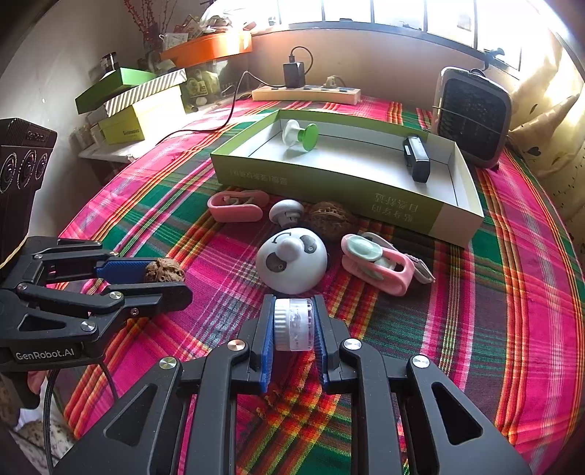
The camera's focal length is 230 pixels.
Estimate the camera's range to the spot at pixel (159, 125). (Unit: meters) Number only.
0.412
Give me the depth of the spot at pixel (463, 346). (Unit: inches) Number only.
3.9
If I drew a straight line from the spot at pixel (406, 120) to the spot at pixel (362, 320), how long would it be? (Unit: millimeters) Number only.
399
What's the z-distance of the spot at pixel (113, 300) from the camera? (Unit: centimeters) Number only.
8.0
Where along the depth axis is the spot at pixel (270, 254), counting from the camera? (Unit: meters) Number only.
0.133
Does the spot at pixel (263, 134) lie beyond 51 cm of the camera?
no
